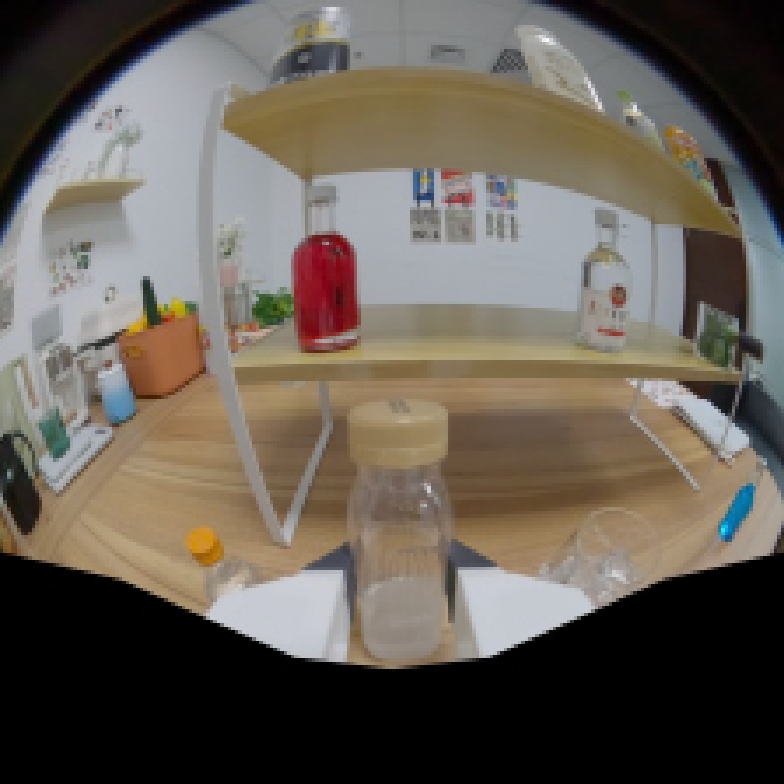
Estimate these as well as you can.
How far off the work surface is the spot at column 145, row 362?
Relative to the work surface, the height of the spot at column 145, row 362 is 8.5 cm.
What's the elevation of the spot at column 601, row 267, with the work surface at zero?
Measured up from the work surface, the spot at column 601, row 267 is at 21.6 cm.
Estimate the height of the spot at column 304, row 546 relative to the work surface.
Measured up from the work surface, the spot at column 304, row 546 is at 0.0 cm.
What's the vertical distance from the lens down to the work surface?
The camera is 20.9 cm above the work surface.
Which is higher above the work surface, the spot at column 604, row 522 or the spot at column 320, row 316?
The one that's higher is the spot at column 320, row 316.
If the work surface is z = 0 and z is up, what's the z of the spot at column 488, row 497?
Relative to the work surface, the height of the spot at column 488, row 497 is 0.0 cm.
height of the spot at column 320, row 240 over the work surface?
Relative to the work surface, the height of the spot at column 320, row 240 is 22.4 cm.
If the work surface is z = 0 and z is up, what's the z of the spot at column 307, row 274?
Measured up from the work surface, the spot at column 307, row 274 is at 20.5 cm.
